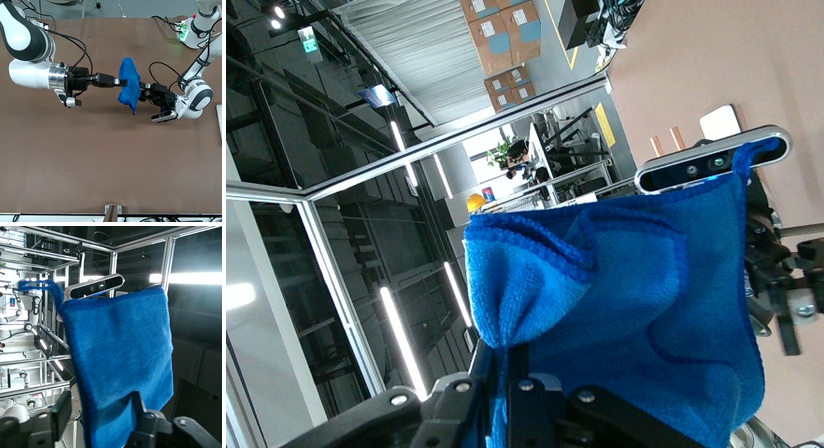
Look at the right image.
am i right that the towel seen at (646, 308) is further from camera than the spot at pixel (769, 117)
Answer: No.
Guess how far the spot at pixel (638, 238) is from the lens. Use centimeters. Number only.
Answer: 15.7
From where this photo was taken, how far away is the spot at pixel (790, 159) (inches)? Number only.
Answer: 22.8
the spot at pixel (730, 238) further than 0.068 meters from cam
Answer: Yes.
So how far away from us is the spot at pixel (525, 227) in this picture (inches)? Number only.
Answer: 5.5
